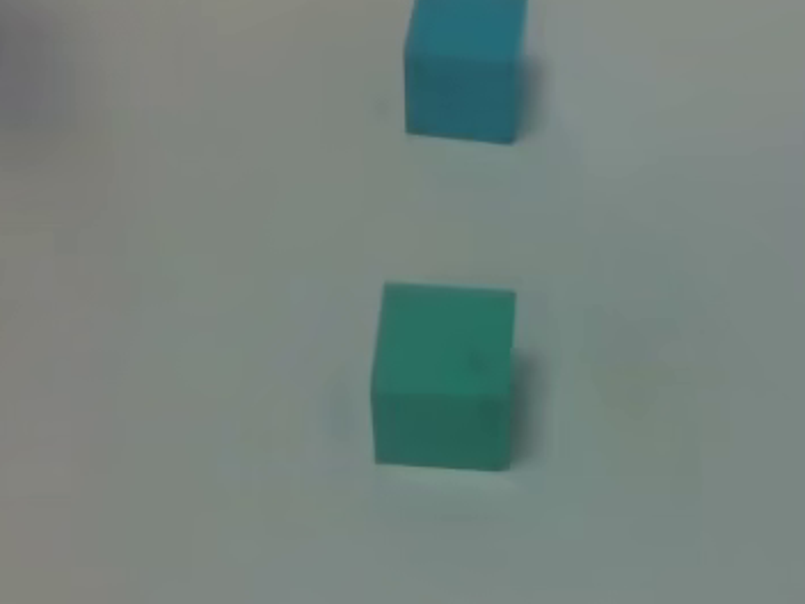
Is the teal-green cube located at x=447, y=337 narrow enough for a 20 mm grip? Return a boolean.

False

Where the blue cube located at x=467, y=30 currently is, that's where the teal-green cube located at x=447, y=337 should go; what's the move in the camera's left/right, up/down and forward/back directions? (Unit: millimetres)

Right: 3 mm, up: 110 mm, forward: 84 mm

